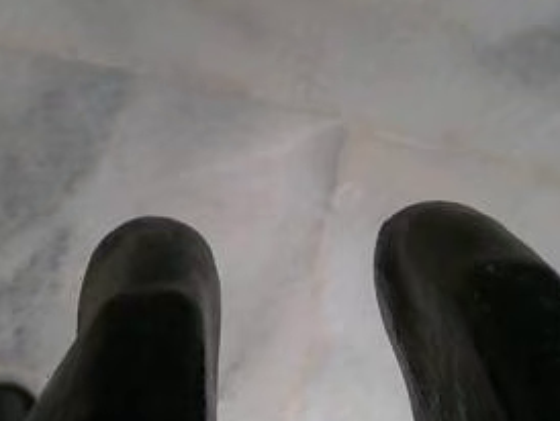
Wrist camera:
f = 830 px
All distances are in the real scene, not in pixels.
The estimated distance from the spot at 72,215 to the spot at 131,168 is 0.06 m.
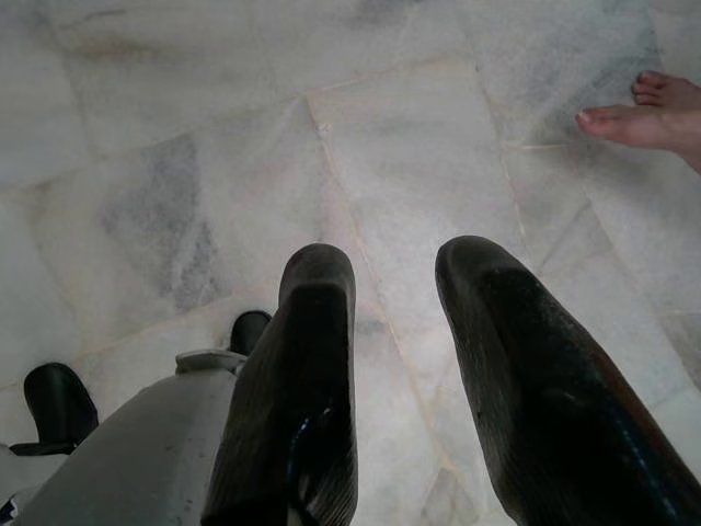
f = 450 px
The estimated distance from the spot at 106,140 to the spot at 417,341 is 0.53 m.
